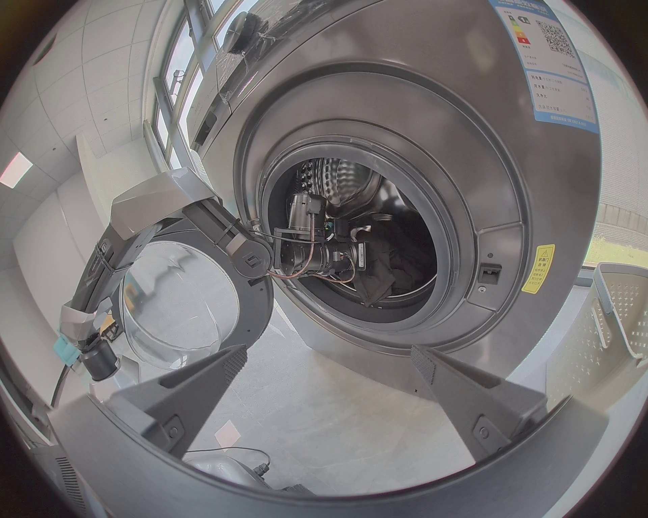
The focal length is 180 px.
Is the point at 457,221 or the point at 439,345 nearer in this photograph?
the point at 457,221

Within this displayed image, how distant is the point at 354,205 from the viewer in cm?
51.8

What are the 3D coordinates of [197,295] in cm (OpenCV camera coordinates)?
(-26.2, 7.7, 31.1)

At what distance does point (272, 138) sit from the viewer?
189mm

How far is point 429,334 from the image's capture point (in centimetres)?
23.2

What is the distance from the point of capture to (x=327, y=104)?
131mm

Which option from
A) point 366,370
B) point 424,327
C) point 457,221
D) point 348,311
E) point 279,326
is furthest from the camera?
point 279,326

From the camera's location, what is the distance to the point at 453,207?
0.419 ft

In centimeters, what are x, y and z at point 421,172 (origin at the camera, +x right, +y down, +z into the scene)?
(8.1, -7.3, 12.8)

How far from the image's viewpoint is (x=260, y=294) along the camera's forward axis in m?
0.379

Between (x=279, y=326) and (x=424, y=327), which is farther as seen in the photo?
(x=279, y=326)

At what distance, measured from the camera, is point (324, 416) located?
0.415 metres

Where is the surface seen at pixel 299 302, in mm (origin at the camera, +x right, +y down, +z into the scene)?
(-64, 109, 430)

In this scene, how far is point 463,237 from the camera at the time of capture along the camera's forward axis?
13.5 cm

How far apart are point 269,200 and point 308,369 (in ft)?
1.927

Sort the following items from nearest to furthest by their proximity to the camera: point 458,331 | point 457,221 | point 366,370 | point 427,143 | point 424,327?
point 427,143 → point 457,221 → point 458,331 → point 424,327 → point 366,370

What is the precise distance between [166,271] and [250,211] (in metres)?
0.212

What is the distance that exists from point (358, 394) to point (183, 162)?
2821 mm

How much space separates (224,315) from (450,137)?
18.34 inches

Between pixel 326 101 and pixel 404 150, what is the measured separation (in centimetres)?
8.5

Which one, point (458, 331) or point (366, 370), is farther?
point (366, 370)

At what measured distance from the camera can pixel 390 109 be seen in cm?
10.7

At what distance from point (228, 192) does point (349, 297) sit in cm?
34.0
